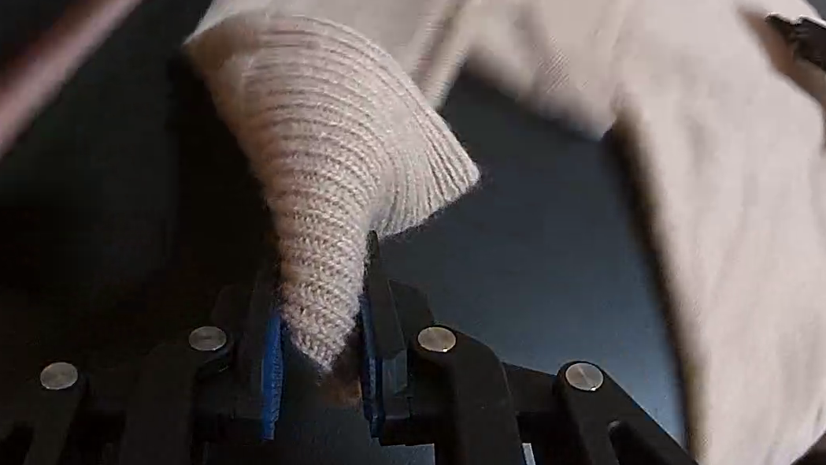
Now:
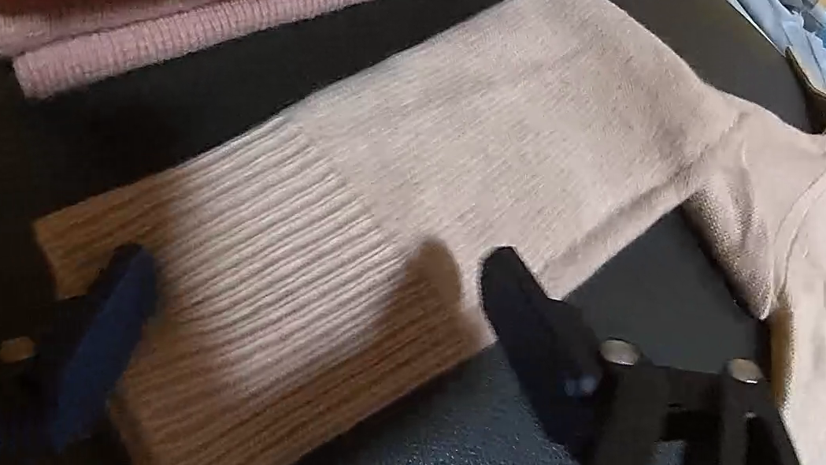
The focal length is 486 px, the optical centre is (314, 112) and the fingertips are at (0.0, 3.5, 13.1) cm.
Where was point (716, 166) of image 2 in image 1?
[490, 15]
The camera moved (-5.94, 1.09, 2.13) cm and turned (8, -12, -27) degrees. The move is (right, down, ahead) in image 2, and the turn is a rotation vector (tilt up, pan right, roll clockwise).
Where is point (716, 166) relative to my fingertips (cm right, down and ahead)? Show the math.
Same point in image 1: (490, 15)
Lens distortion: too large to triangulate
Estimated depth ≈ 16.8 cm
Right of the camera ≈ 18.8 cm
Down from the camera ≈ 2.5 cm
Offset = (right, down, depth) - fingertips = (18.8, 2.5, 16.8) - (0.0, 3.5, 13.1) = (18.8, -1.0, 3.7) cm
Between the fingers? no
